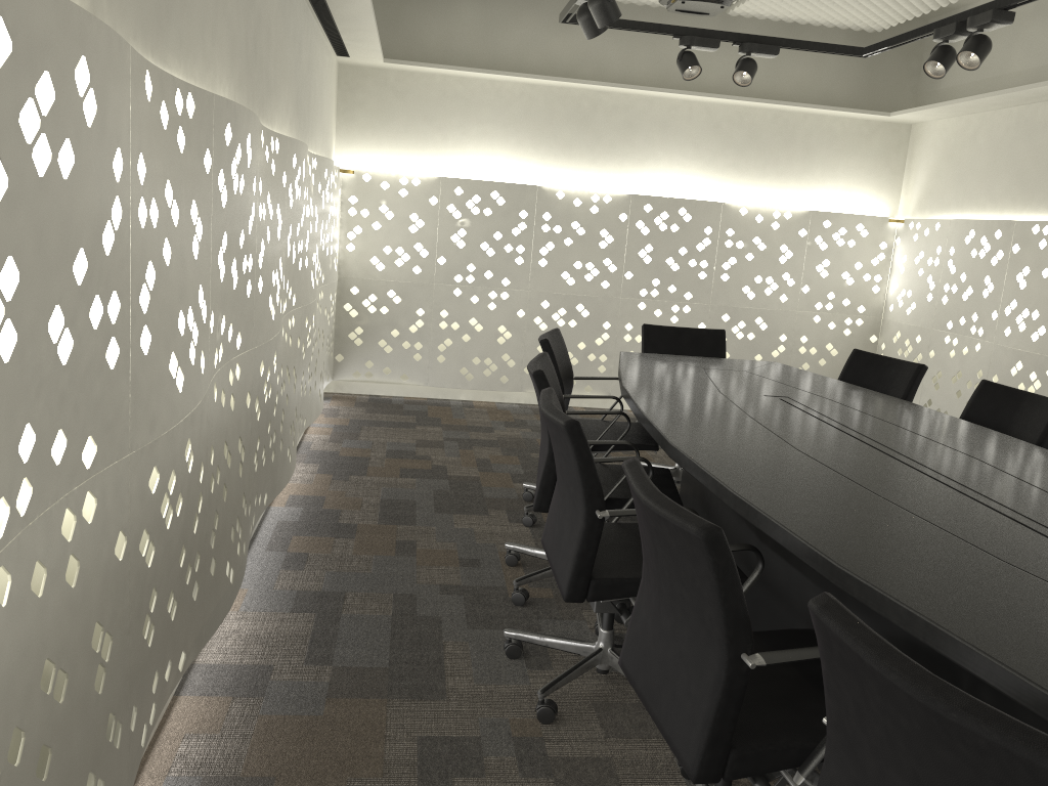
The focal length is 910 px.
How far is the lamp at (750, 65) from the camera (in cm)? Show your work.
Endpoints: (738, 51), (780, 51)
Actual size ≈ 18.9 cm
Size in the image = 780 - 738 = 42 px
Depth = focal length · actual size / size in the image = 910 · 18.9 / 42 = 409.5 cm
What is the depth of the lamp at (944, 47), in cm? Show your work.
Endpoints: (961, 21), (931, 78)
Actual size ≈ 25.1 cm
Size in the image = √((961 - 931)² + (78 - 21)²) = 64 px
Depth = focal length · actual size / size in the image = 910 · 25.1 / 64 = 356.9 cm
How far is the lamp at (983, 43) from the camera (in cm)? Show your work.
Endpoints: (1007, 9), (963, 68)
Actual size ≈ 26.9 cm
Size in the image = √((1007 - 963)² + (68 - 9)²) = 74 px
Depth = focal length · actual size / size in the image = 910 · 26.9 / 74 = 330.8 cm
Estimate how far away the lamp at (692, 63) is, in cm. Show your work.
Endpoints: (689, 35), (689, 81)
Actual size ≈ 20.4 cm
Size in the image = 81 - 35 = 46 px
Depth = focal length · actual size / size in the image = 910 · 20.4 / 46 = 403.6 cm
